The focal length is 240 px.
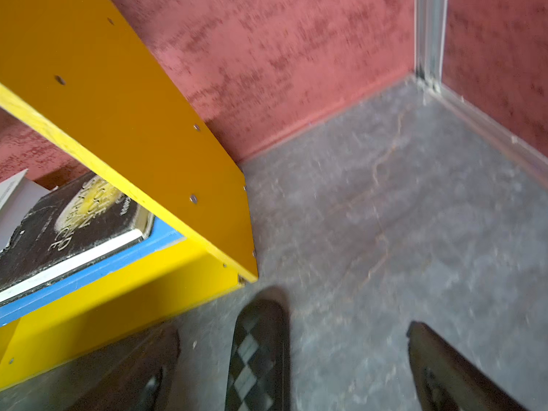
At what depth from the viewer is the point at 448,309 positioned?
0.232 metres

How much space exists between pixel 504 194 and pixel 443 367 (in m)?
0.288

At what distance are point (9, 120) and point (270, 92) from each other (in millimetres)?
408

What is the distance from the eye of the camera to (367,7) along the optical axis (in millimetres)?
372

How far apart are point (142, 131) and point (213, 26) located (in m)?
0.230

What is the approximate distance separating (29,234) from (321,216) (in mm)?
373

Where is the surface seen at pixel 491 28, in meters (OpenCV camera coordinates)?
(0.291, -0.221, 0.302)

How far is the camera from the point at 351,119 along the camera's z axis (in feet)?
1.408

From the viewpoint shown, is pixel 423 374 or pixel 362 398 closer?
pixel 423 374

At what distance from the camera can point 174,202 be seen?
0.229m

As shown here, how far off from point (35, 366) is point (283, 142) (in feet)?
1.784

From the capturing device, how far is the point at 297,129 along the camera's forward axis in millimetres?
500

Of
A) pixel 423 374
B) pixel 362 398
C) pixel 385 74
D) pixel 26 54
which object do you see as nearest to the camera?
pixel 423 374

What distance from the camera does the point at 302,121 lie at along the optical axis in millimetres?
493

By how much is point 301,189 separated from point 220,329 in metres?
0.219

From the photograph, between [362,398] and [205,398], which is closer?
[362,398]

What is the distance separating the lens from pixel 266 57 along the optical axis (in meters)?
0.399

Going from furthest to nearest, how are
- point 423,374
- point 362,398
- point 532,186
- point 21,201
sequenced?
point 21,201 > point 532,186 > point 362,398 > point 423,374

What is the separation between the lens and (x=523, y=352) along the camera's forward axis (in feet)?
0.640

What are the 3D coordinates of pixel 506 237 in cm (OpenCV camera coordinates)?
(24.2, 3.1, 24.0)

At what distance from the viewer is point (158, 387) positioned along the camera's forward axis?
3.47 inches

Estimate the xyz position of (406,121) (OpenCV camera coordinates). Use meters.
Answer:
(0.211, -0.124, 0.373)

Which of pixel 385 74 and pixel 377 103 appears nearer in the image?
pixel 377 103
